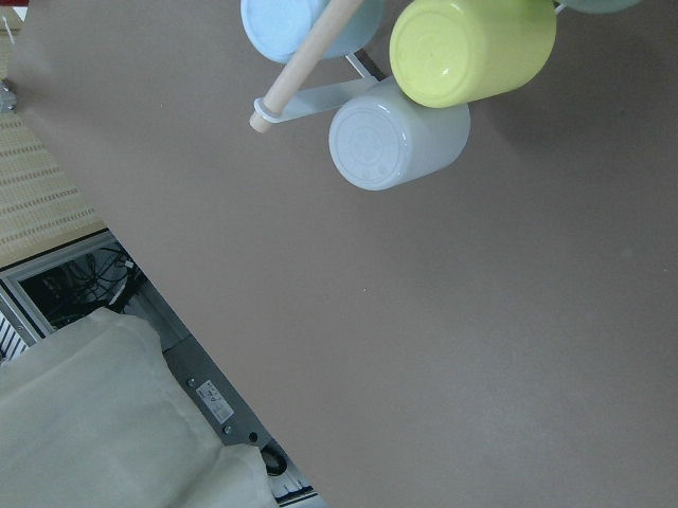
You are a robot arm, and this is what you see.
Need depth of the spot at (90,158) from the camera. (Unit: centimeters) A rough figure will do. Write numbers in words. sixty-nine centimetres
what is distance of the spot at (344,201) to the camera
(Unit: centimeters) A rough figure will do. Write numbers in words. fifty-one centimetres
How far back from the lens is the spot at (587,213)? (Unit: centimeters) A rough figure will do. Write numbers in words. forty centimetres
Tell which is farther away: the spot at (422,290) or the spot at (481,64). the spot at (422,290)
